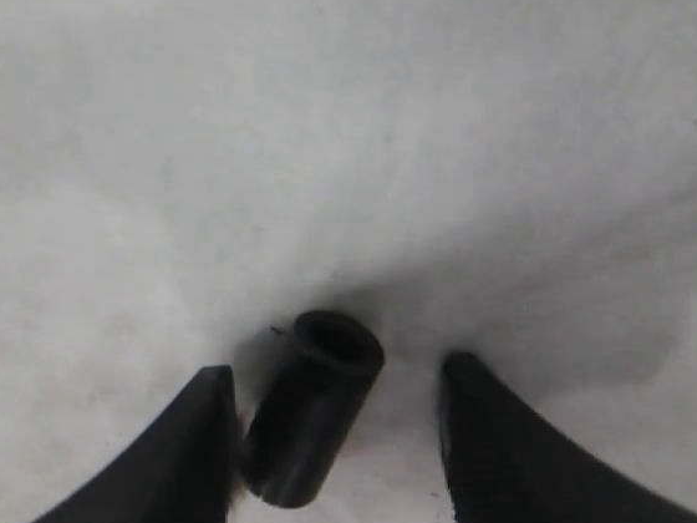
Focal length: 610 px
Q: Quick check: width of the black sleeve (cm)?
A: Around 1.7 centimeters
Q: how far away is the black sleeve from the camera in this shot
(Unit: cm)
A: Around 11.4 centimeters
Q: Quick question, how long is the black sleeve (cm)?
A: Around 3.8 centimeters
